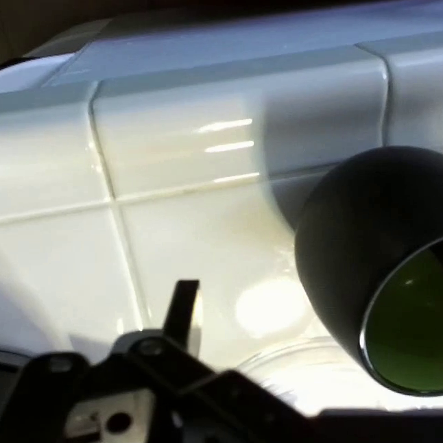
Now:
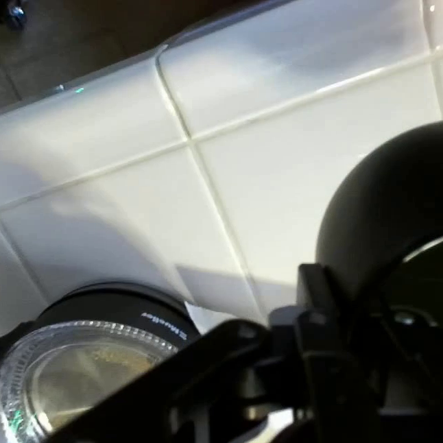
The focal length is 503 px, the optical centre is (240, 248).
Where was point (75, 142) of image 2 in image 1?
out of view
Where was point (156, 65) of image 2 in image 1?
[88, 113]
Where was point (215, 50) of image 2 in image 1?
[162, 109]
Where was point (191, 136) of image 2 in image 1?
[116, 197]
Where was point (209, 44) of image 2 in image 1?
[156, 102]
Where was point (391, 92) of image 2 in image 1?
hidden
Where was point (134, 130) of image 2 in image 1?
[45, 180]
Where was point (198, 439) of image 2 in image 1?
on the gripper
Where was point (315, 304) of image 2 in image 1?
on the gripper
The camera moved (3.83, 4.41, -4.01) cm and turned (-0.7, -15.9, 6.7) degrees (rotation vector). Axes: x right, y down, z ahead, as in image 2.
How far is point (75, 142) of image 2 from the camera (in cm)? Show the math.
Match in image 1: out of view, so can't triangulate
Depth by eye ≈ 32.5 cm
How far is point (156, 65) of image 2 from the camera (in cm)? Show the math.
Match in image 1: (88, 113)
Lens distortion: small
With the camera's turn undone = (88, 113) rotated by (0.7, 15.9, -6.7) degrees = (217, 123)
Shift in x = 217 - 156 = 61 px
Pixels from centre = 217 - 240 = -23 px
Depth = (focal length · move right - pixels from centre · move ahead) / shift = (503 · 3.83 - (-23) · (-4.01)) / 61 = (1926.49 - 92.23) / 61 = 1834.26 / 61 = 30.1 cm
